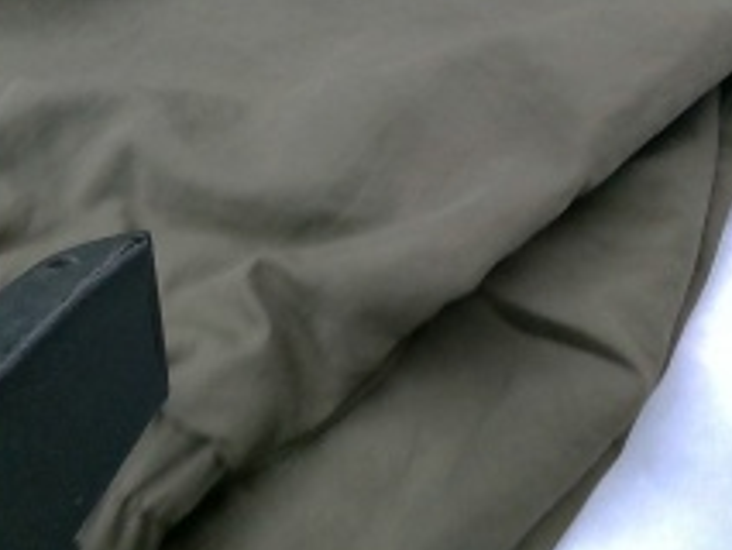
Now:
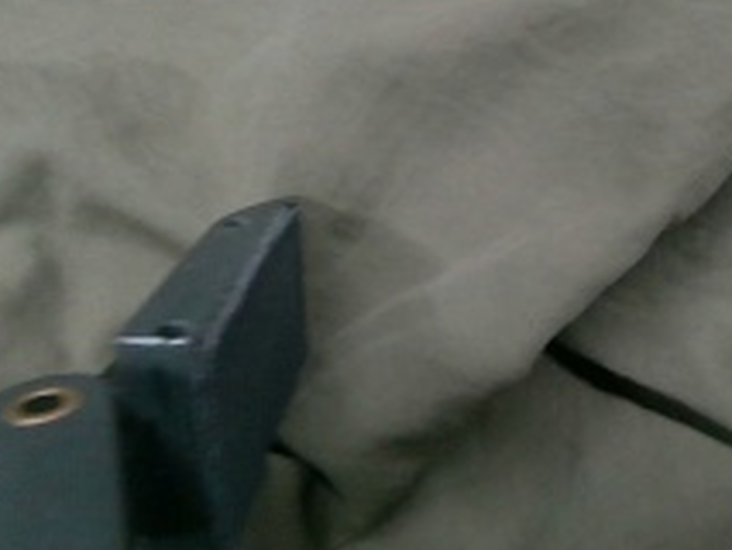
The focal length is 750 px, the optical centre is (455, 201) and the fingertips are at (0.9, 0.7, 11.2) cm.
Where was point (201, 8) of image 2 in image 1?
[254, 64]
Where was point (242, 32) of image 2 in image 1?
[287, 81]
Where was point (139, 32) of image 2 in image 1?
[208, 79]
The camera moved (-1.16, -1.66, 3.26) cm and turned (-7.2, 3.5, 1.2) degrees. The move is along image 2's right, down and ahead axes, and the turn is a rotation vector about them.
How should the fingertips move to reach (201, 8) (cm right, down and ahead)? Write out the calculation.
Same point in image 1: (254, 64)
Lens distortion: small
Corrected for the turn = (254, 64) rotated by (7.2, -3.5, -1.2) degrees = (193, -35)
Shift in y = -35 − 8 = -43 px
Pixels from centre = -35 − 201 = -236 px
Depth = (focal length × move down − pixels from centre × move ahead) / shift = (750 × (-1.66) − (-236) × 3.26) / (-43) = (-1245 − (-769.36)) / (-43) = -475.64 / (-43) = 11.1 cm
Right of the camera = (x − centre x) × depth / focal length = (201 − 455) × 11.1 / 750 = -3.8 cm
Down from the camera = (y − centre y) × depth / focal length = (8 − 201) × 11.1 / 750 = -2.9 cm
From the fingertips = (right, down, depth) − fingertips = (-3.8, -2.9, 11.1) − (0.9, 0.7, 11.2) = (-4.7, -3.6, -0.1) cm
Between the fingers? no
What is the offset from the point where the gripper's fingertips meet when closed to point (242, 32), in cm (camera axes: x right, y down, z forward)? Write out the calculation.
Same point in image 1: (287, 81)
Lens distortion: small
Corrected for the turn = (287, 81) rotated by (7.2, -3.5, -1.2) degrees = (229, -17)
Shift in y = -17 − 32 = -49 px
Pixels from centre = -17 − 201 = -218 px
Depth = (focal length × move down − pixels from centre × move ahead) / shift = (750 × (-1.66) − (-218) × 3.26) / (-49) = (-1245 − (-710.68)) / (-49) = -534.32 / (-49) = 10.9 cm
Right of the camera = (x − centre x) × depth / focal length = (242 − 455) × 10.9 / 750 = -3.1 cm
Down from the camera = (y − centre y) × depth / focal length = (32 − 201) × 10.9 / 750 = -2.5 cm
From the fingertips = (right, down, depth) − fingertips = (-3.1, -2.5, 10.9) − (0.9, 0.7, 11.2) = (-4.0, -3.2, -0.3) cm
Between the fingers? no
